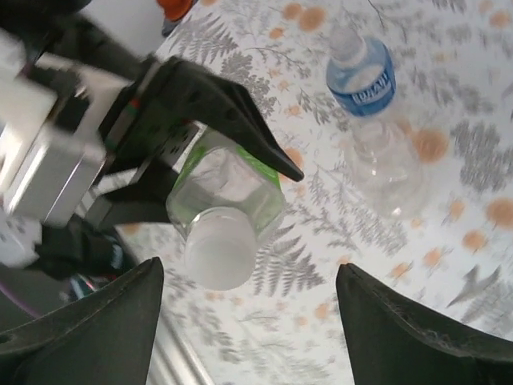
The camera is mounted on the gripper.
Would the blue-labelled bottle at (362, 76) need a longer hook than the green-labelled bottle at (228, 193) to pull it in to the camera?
yes
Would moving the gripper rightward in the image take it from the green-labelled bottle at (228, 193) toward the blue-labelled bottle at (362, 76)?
yes
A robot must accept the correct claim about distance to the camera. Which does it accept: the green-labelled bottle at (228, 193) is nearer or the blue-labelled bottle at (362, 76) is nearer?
the green-labelled bottle is nearer
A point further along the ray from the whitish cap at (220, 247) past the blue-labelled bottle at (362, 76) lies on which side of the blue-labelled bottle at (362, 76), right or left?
right
